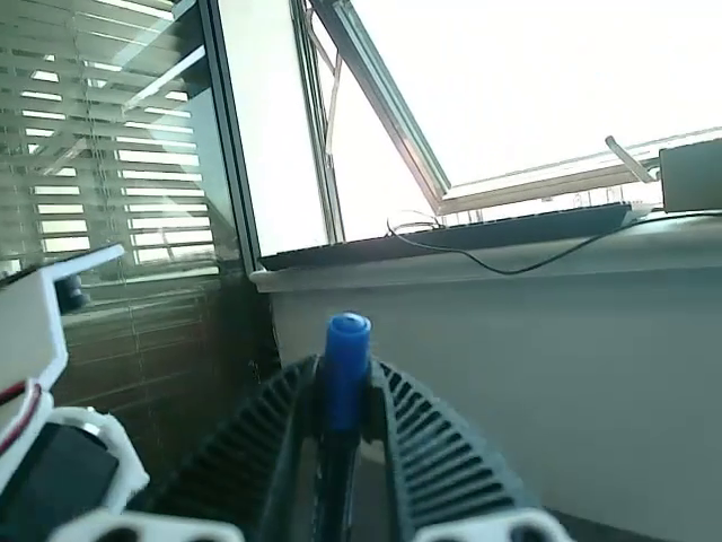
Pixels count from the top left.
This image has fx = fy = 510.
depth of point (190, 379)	70 cm
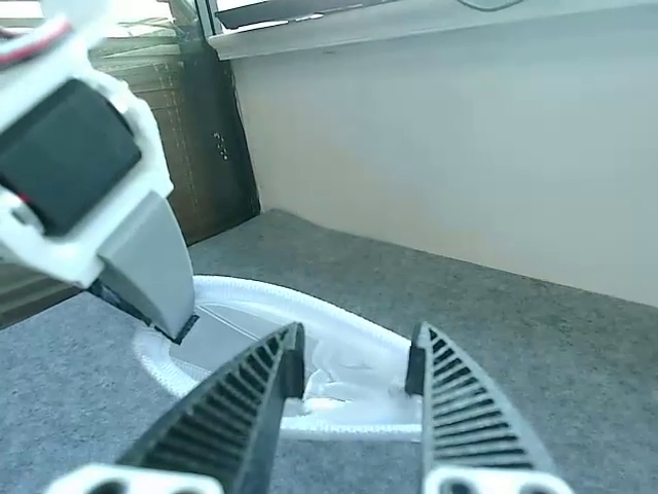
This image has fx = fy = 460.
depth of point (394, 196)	56 cm
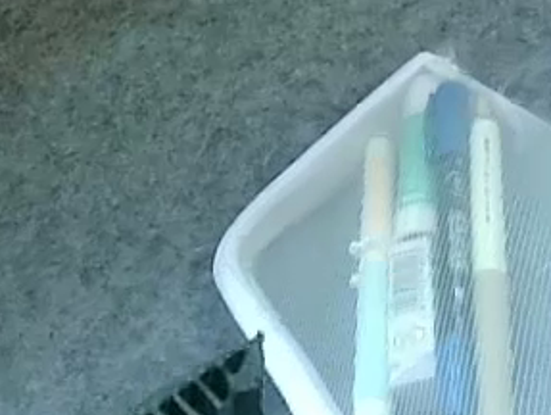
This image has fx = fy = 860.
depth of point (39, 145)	40 cm
